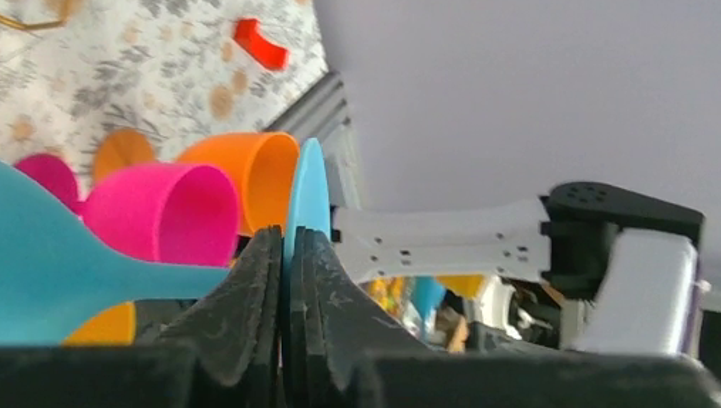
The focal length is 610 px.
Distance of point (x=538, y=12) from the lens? 72.1 cm
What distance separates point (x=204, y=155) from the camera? 45.6 cm
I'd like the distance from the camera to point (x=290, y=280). 10.8 cm
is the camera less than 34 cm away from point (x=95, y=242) yes
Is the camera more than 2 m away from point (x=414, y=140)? no
